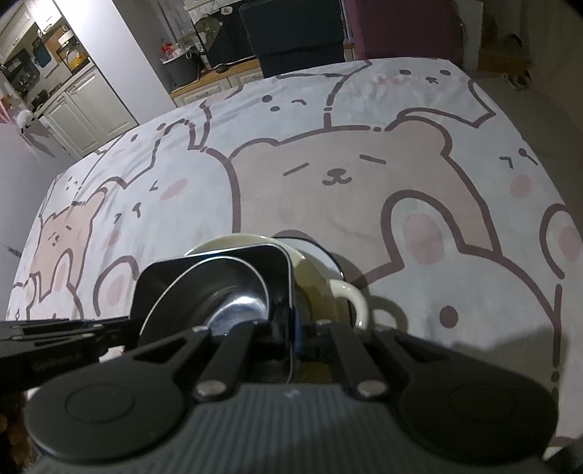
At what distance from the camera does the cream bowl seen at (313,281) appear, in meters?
That's 0.186 m.
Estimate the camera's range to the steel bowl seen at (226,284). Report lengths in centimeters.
That's 18.5 cm.
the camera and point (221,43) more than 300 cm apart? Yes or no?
No
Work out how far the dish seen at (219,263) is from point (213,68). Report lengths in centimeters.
Roughly 217.0 cm in a straight line.
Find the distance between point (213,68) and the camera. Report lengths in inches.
Around 67.9 in.
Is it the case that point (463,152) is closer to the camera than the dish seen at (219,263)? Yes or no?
No
